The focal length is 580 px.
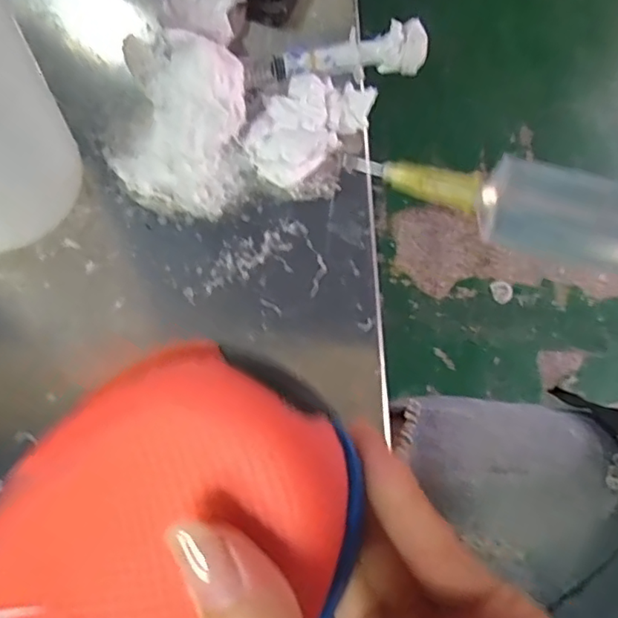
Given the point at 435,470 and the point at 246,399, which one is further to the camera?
the point at 435,470

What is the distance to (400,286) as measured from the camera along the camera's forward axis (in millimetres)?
1129

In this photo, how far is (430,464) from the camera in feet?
1.131

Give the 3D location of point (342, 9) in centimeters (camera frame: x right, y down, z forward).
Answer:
(2.2, -19.9, 38.7)

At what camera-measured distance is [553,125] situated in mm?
1331

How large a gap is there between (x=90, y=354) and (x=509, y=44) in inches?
48.75

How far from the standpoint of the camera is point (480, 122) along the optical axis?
4.315 ft

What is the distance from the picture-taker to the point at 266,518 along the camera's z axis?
11.7 cm

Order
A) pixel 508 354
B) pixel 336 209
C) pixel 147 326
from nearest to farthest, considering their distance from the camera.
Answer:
pixel 147 326
pixel 336 209
pixel 508 354

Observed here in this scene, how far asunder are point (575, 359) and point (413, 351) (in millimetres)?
306

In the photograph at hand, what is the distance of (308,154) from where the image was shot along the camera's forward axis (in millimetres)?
327

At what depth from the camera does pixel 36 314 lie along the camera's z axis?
293mm

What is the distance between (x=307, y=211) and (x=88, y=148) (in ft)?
0.435

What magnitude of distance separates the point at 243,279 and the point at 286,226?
39 mm

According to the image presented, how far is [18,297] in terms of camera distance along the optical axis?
29.7 centimetres

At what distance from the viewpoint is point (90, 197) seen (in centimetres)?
32.3

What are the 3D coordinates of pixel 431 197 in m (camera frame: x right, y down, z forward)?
(0.254, -0.232, 1.210)

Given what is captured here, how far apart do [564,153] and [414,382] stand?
2.325ft

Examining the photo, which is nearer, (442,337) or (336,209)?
(336,209)

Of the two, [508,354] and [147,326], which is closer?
[147,326]

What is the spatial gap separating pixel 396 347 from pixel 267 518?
3.213ft

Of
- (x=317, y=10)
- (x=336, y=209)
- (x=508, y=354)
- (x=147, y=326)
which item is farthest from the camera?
(x=508, y=354)

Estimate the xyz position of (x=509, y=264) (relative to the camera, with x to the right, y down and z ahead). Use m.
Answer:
(0.408, -0.090, 1.183)
